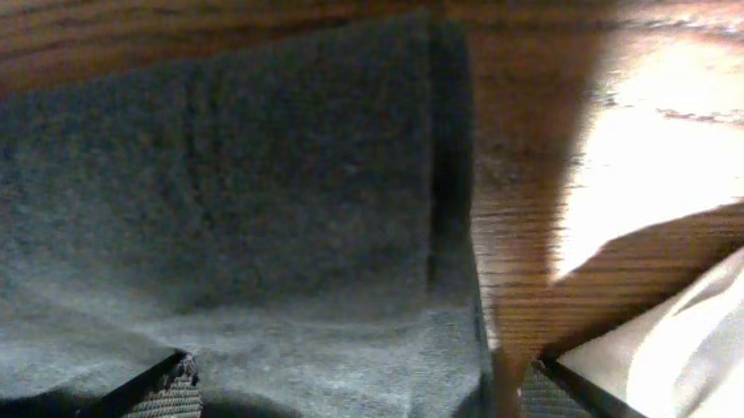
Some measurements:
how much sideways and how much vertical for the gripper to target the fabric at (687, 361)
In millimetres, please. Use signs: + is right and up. (60, 15)
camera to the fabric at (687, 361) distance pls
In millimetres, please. 77
